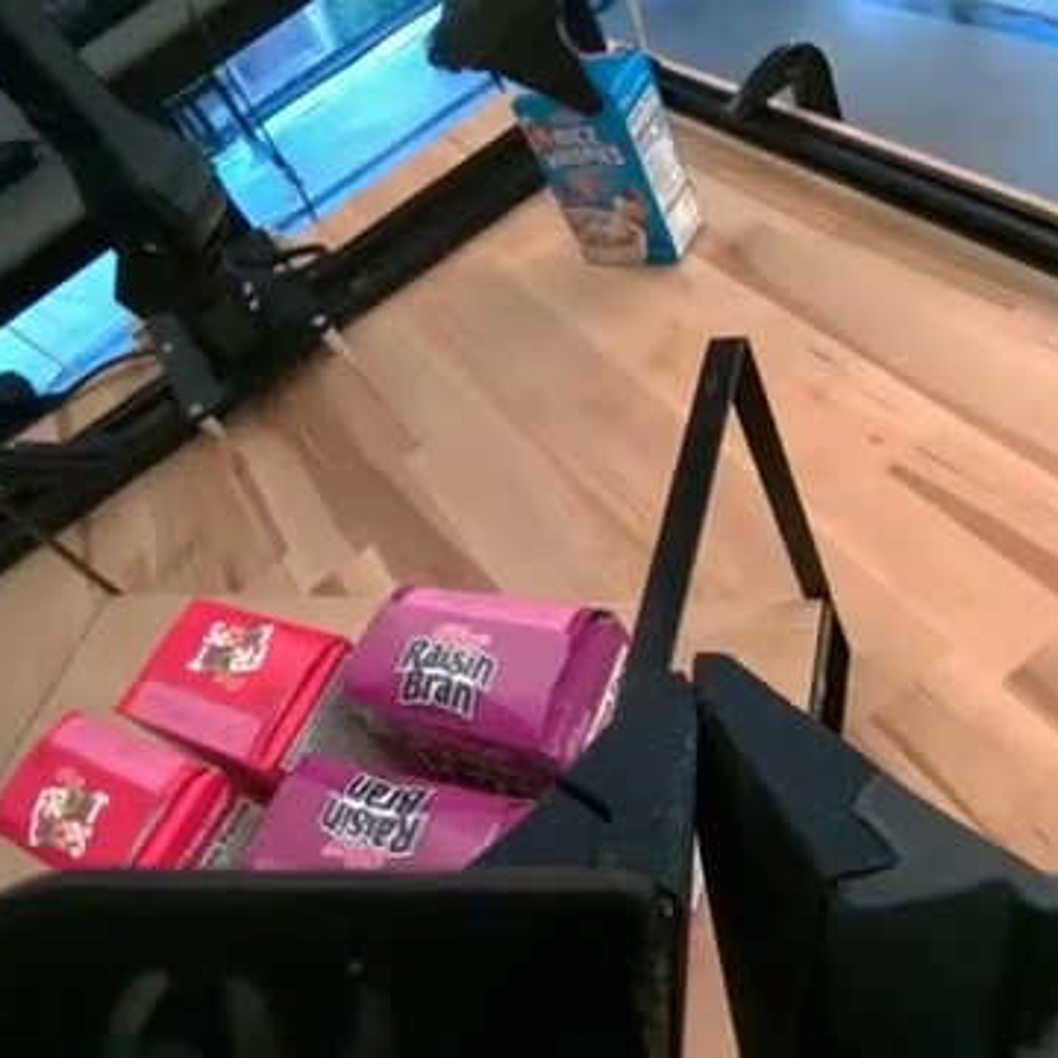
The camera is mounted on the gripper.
Looking at the red box near column 230, row 692, how wide is it? [centimetres] Answer in a sentence. That'd be about 4.3 cm.
Can you tell me which is farther away, the red box near column 230, row 692 or the magenta cereal box near column 354, row 818? Tell me briefly. the red box
